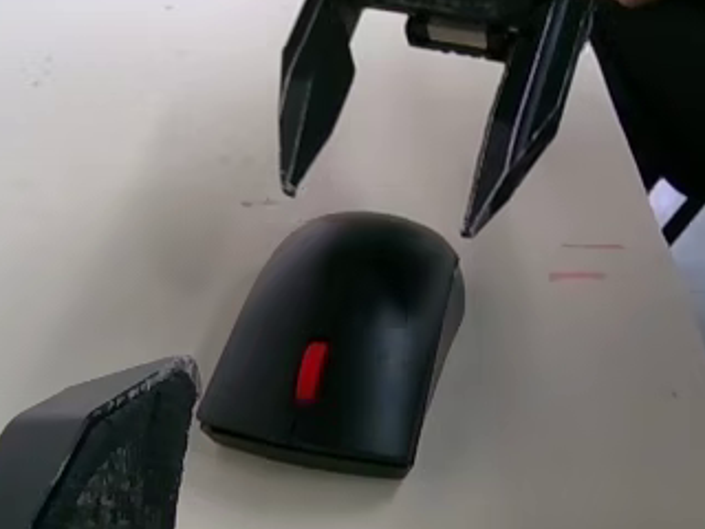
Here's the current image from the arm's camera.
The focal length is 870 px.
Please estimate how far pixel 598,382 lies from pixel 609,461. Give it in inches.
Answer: About 1.3 inches.
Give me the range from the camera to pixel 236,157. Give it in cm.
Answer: 37.1 centimetres.
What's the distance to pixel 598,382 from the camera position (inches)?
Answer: Around 10.1 inches.
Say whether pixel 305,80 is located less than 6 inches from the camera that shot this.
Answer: No
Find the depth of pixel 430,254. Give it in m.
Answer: 0.268 metres or so.
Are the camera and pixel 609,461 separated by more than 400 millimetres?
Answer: No
